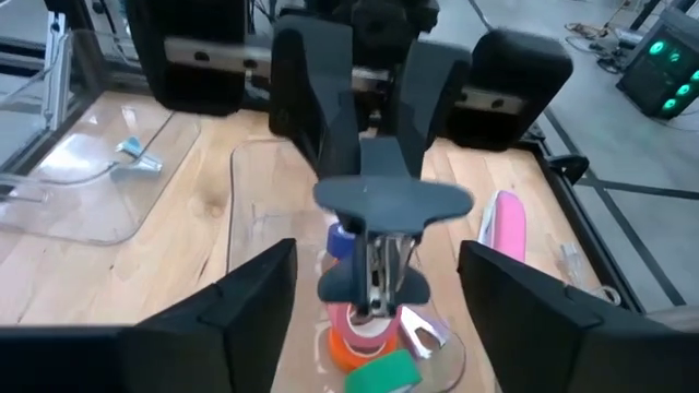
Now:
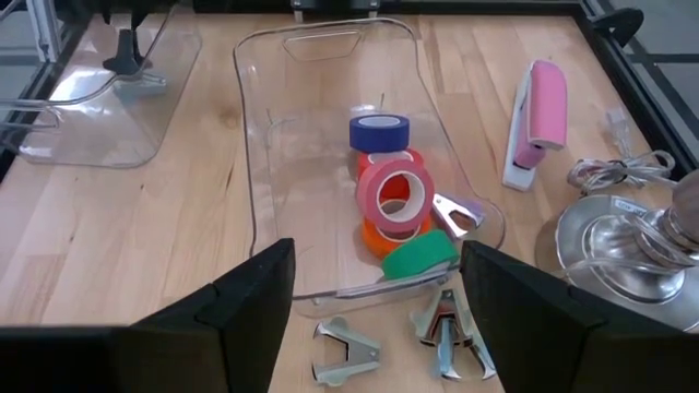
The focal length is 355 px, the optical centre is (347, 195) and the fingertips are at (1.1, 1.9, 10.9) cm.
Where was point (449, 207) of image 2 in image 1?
[415, 324]
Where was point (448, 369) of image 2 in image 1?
out of view
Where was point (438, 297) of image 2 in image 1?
out of view
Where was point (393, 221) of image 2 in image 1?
[360, 335]
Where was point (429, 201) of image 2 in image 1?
[397, 319]
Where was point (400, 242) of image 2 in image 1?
[365, 358]
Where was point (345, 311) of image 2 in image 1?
out of view
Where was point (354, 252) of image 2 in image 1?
[318, 361]
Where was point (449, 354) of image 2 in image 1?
out of view
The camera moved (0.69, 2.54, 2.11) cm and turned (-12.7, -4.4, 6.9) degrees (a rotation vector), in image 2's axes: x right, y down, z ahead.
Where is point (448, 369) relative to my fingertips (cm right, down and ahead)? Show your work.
Match in image 1: out of view, so can't triangulate
Estimated depth ≈ 27.6 cm
Right of the camera ≈ 7.9 cm
Down from the camera ≈ 13.7 cm
From the fingertips = (right, down, depth) − fingertips = (7.9, 13.7, 27.6) − (1.1, 1.9, 10.9) = (6.8, 11.8, 16.7) cm
Between the fingers? no
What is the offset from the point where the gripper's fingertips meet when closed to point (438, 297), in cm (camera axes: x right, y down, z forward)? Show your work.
Match in image 1: out of view, so can't triangulate
Estimated depth ≈ 30.5 cm
Right of the camera = (x − centre x) × depth / focal length = (438 − 347) × 30.5 / 355 = 7.8 cm
Down from the camera = (y − centre y) × depth / focal length = (297 − 195) × 30.5 / 355 = 8.8 cm
From the fingertips = (right, down, depth) − fingertips = (7.8, 8.8, 30.5) − (1.1, 1.9, 10.9) = (6.7, 6.9, 19.6) cm
Between the fingers? no
